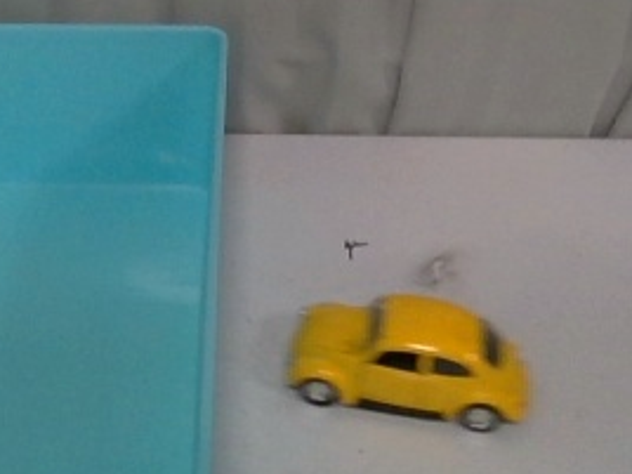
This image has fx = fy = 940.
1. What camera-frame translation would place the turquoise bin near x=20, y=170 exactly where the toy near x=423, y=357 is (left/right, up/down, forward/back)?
0.205 m right; 0.070 m down; 0.141 m back.
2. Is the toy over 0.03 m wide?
Yes.
